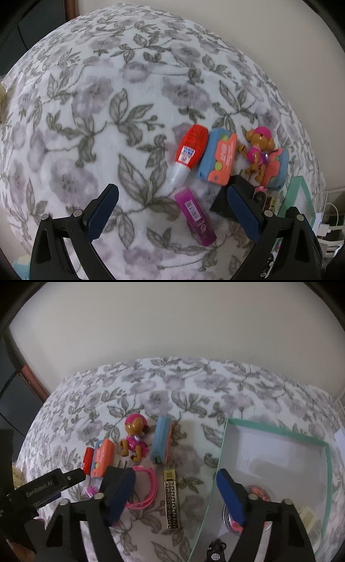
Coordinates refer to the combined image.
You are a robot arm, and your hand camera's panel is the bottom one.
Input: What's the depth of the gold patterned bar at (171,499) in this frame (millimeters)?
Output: Looks like 148 mm.
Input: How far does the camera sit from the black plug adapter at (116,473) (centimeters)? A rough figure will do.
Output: Around 17 cm.
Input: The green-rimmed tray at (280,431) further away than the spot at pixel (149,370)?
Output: nope
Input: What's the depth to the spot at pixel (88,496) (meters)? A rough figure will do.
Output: It's roughly 0.18 m from the lens.
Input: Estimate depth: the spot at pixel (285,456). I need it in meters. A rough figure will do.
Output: I'd estimate 0.16 m.
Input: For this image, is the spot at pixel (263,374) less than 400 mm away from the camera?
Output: yep
